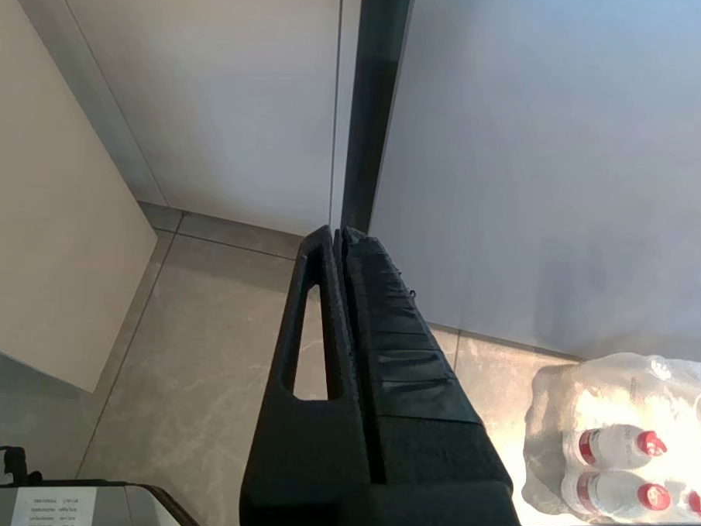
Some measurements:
Camera-wise, pixel x=166, y=118 or pixel x=269, y=67, which is closer? Answer in JSON.
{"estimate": "pixel x=269, y=67"}
Is pixel x=459, y=318 nearer than 50 cm to the camera or not? Answer in JSON.
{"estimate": false}
Let me check the distance from pixel x=459, y=318 to pixel x=166, y=118. Give it in cm. Answer in JSON.
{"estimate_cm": 56.3}
Depth reading at pixel x=570, y=318, in cm? Answer in JSON.
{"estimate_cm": 75.6}
Which of these two is further from the camera: pixel x=172, y=219, pixel x=428, y=106? Answer in JSON.
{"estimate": "pixel x=172, y=219"}
What's the z-distance of pixel x=563, y=93 from the camera, in cm? Answer in JSON.
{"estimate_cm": 39.2}
